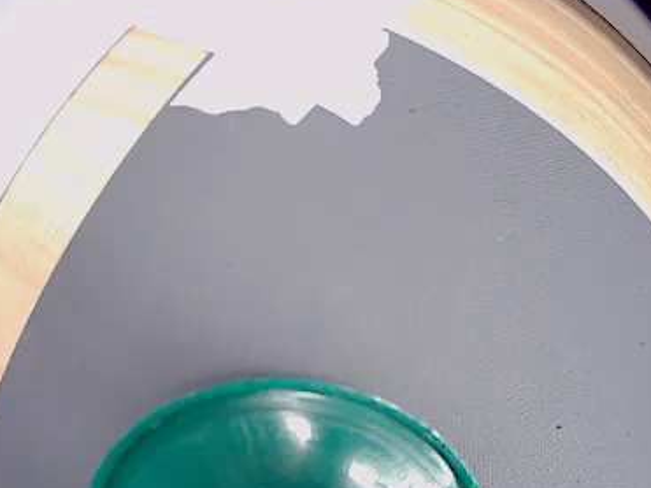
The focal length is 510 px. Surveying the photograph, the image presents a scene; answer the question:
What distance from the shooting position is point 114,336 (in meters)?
0.095

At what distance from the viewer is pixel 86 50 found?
0.106m

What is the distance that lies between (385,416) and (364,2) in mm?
103

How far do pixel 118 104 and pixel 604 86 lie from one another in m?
0.141

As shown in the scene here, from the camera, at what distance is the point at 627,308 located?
0.299 ft

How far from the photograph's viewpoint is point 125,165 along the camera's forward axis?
0.104m

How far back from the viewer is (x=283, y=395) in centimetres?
8.5

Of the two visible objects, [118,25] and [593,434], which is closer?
[593,434]

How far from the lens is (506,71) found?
0.107 meters

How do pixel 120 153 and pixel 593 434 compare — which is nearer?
pixel 593 434

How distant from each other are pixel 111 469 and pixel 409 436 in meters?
0.058

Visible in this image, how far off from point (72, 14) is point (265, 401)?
105mm

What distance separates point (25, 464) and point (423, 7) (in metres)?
0.157

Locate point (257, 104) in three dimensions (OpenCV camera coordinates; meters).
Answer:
(-0.014, -0.032, 0.106)

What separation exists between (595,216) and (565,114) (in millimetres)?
28

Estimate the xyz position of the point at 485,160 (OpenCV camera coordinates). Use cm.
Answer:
(3.5, -2.0, 10.0)

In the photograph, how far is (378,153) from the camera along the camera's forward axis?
0.101 m

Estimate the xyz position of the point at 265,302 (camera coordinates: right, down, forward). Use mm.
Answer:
(-11, 11, 95)

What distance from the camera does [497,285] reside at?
0.094m

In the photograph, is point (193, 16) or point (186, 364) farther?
point (193, 16)

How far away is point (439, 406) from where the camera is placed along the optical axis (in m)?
0.089
